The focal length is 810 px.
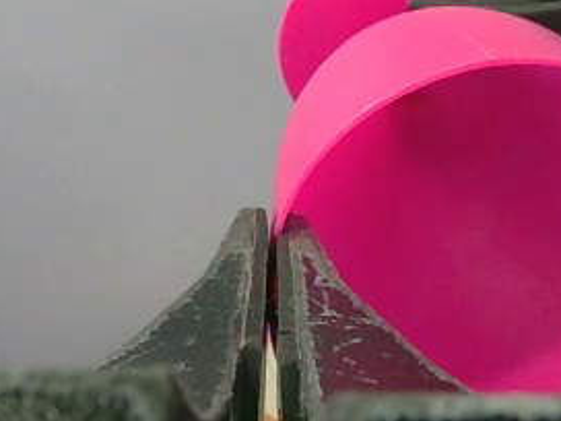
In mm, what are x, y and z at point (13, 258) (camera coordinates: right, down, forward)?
(-276, 49, 843)

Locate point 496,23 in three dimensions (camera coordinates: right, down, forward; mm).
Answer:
(40, -35, 147)

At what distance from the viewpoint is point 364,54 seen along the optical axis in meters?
0.15

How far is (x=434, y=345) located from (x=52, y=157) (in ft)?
2.26

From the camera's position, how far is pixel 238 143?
32.65 inches

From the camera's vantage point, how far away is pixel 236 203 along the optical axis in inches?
33.44

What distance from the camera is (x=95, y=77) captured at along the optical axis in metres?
0.79

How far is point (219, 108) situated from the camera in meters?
0.81

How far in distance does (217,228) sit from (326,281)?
753mm

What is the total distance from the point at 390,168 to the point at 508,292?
0.128 ft

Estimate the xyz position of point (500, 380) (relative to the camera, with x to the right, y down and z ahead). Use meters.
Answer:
(0.047, 0.036, 0.177)

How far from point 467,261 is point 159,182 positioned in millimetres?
665

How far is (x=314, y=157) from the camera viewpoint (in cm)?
12.6

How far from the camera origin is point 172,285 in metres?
0.87

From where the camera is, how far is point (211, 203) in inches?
33.33

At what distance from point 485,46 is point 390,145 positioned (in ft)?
0.21

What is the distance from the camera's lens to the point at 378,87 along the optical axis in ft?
0.42

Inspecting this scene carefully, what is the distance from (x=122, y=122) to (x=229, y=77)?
0.12m
